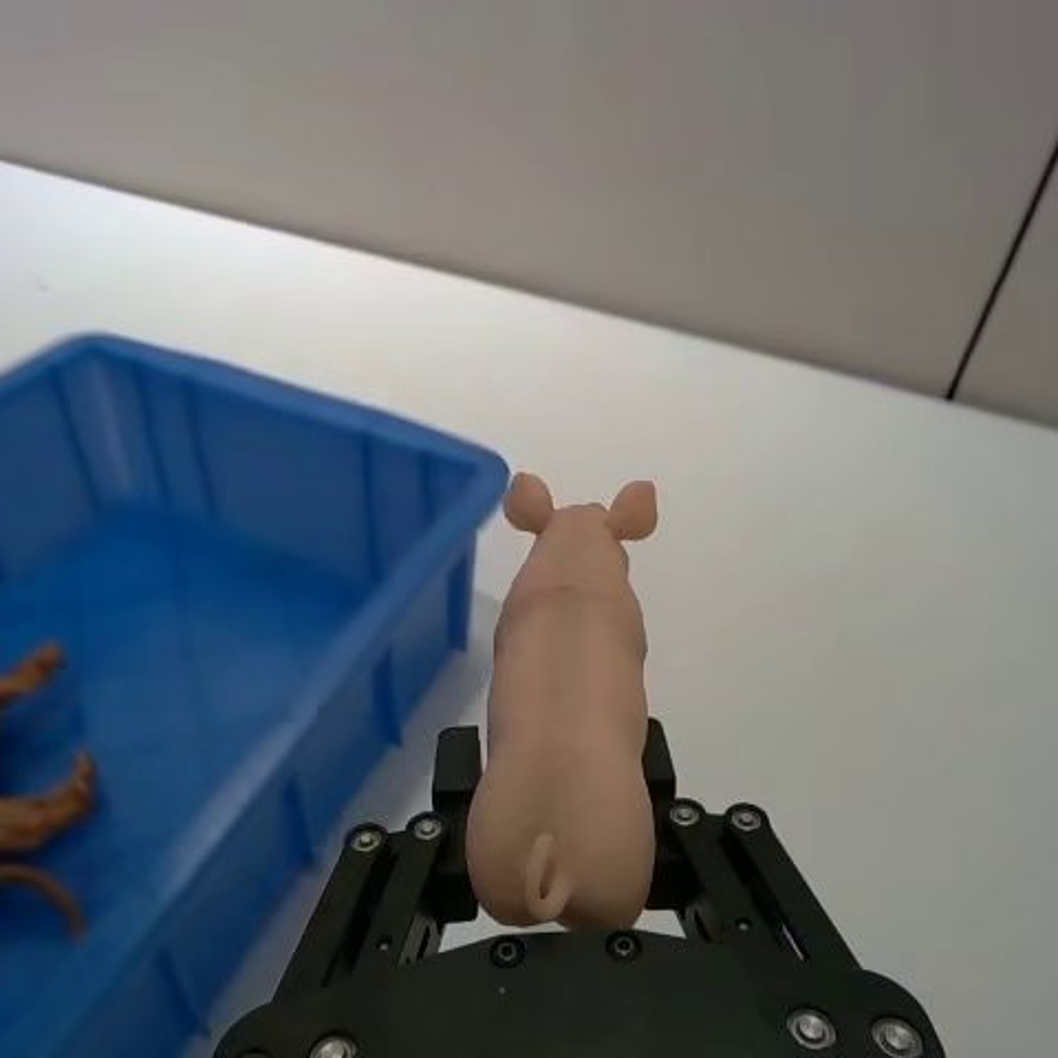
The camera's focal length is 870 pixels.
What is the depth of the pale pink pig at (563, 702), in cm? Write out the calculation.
True size ≈ 2.7 cm
Opposite edges: (489, 698), (645, 707)
Size in pixels = sqrt((645 - 489)^2 + (707 - 698)^2) = 156 px
Depth = focal length * true size / size in pixels = 870 * 2.7 / 156 = 15.1 cm
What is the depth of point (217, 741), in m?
0.271
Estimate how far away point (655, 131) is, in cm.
46.6
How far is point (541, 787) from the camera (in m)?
0.135
